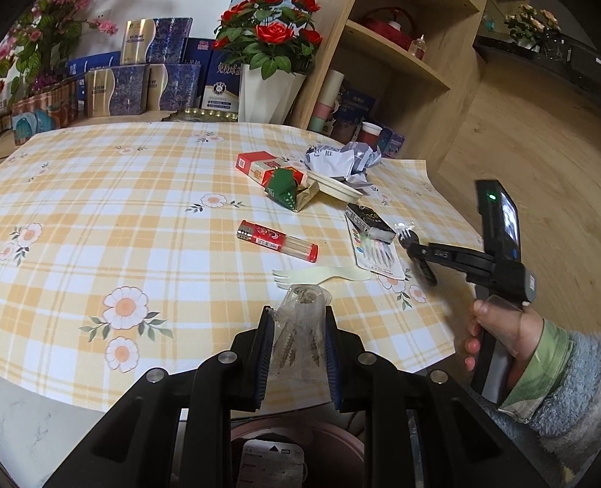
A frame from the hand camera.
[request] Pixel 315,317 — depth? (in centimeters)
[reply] 13.3 cm
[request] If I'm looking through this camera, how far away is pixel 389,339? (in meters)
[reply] 0.202 m
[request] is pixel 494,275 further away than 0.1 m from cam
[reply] yes
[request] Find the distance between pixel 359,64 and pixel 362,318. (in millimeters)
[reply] 969 mm
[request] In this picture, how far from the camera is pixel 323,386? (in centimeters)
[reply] 15.2 cm
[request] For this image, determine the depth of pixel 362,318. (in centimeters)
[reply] 21.3 cm
